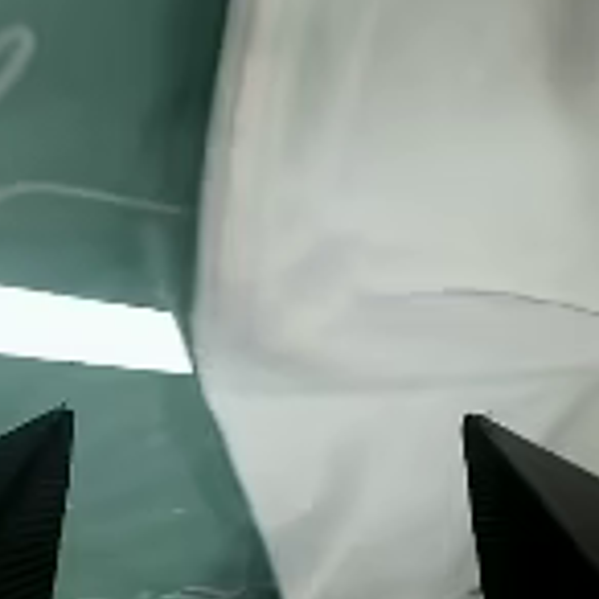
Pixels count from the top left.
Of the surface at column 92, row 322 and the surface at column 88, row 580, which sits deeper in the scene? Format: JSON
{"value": "surface at column 88, row 580"}
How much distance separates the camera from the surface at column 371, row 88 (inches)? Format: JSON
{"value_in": 7.9}
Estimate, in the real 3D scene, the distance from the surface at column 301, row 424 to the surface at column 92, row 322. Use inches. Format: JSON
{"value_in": 2.9}
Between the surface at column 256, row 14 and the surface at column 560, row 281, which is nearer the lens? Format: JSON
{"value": "surface at column 256, row 14"}
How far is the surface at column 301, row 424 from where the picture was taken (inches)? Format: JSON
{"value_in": 10.0}
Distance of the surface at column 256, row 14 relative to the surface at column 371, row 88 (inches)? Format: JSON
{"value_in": 1.3}
